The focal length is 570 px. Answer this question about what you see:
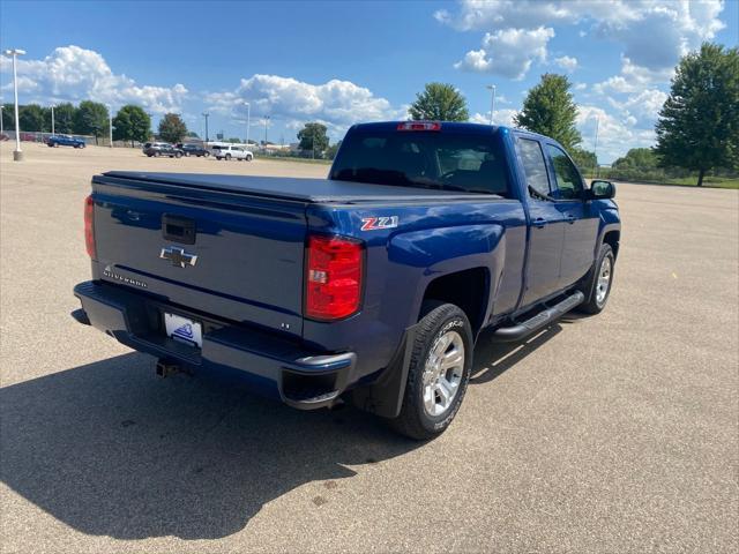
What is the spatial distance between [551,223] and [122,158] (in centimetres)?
4720

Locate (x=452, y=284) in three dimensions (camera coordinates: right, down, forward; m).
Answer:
(0.55, 0.05, 3.84)

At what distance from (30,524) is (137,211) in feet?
5.52

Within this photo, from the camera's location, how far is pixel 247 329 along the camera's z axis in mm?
2939

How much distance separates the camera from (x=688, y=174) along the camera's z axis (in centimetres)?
6612

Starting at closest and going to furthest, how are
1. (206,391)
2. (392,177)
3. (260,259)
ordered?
1. (260,259)
2. (206,391)
3. (392,177)

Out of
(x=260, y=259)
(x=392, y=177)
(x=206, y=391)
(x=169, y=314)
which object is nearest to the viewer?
(x=260, y=259)

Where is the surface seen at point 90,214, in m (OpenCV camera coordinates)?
(-1.81, -0.41, 3.72)

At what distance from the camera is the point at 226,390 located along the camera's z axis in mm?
4180

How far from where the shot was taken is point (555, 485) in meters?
3.22

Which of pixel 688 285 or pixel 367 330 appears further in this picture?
pixel 688 285

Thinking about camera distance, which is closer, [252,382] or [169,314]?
[252,382]

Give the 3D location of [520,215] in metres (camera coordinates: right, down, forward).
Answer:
(1.09, -0.45, 4.18)

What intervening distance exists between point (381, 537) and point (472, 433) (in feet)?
4.11

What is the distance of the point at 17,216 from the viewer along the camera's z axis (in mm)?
11570

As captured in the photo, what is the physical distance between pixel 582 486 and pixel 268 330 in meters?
1.96

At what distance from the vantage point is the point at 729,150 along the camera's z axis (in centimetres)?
5688

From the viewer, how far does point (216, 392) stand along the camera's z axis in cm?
415

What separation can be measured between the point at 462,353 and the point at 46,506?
249cm

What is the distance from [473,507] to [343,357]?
107 cm

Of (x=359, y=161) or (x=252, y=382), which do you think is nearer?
(x=252, y=382)

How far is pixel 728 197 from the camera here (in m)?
36.6

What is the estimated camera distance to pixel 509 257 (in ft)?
13.4
